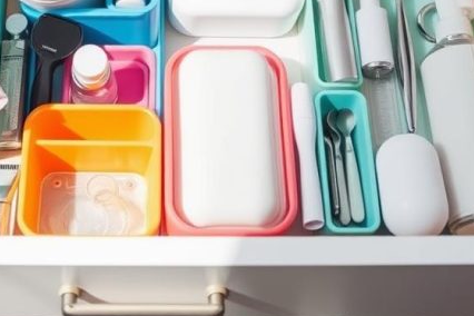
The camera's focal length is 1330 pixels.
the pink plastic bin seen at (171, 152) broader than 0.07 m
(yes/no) Yes.
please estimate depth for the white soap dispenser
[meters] 0.940 m.
